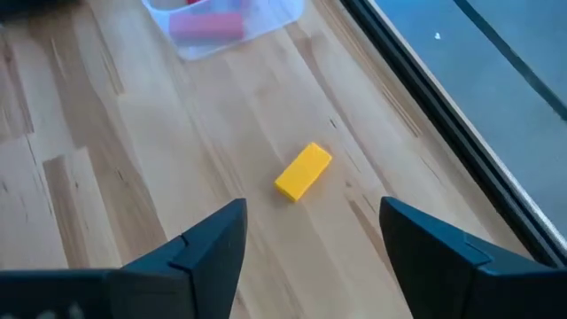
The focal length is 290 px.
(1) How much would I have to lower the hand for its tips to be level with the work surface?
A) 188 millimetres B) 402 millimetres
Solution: A
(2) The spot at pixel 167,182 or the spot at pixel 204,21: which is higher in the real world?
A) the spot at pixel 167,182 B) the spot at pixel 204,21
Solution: B
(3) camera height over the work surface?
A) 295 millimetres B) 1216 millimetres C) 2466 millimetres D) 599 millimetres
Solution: A
